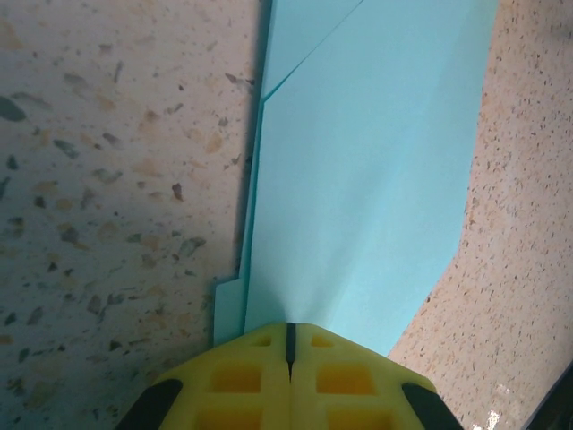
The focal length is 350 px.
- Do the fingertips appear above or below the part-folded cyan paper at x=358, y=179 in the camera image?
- Below.
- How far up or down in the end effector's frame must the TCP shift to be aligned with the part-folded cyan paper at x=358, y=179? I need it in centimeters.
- Up 3.7 centimeters.
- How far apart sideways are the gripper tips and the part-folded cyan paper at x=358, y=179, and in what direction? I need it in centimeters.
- Right 1.8 centimeters.
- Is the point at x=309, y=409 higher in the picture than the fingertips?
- No.
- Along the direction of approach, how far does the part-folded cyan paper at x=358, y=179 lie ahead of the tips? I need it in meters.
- About 0.024 meters.
